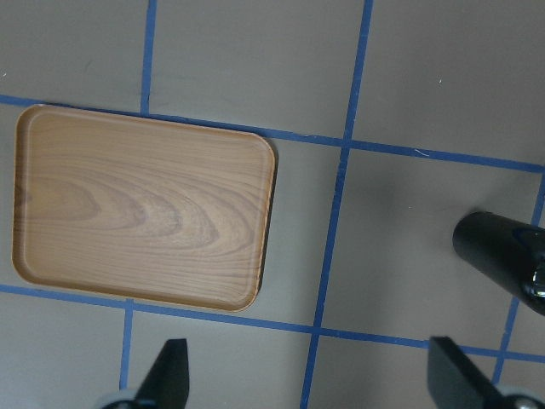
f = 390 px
(1) Estimate the camera's range to point [248, 301]. I need it in mm. Reply in plain English.
Solution: It's roughly 503 mm from the lens.
(2) Determine whether point [33, 302] is located at a distance greater than 200 mm from the camera. Reply YES or NO.
Solution: YES
(3) Kindly provide the distance between point [436, 273] and point [462, 93]. I need it in mm. Reply in plain English.
Solution: It comes to 220 mm.
(4) How far is point [237, 46] from where the picture was taken (mm)? Reply in plain English.
Solution: About 456 mm.
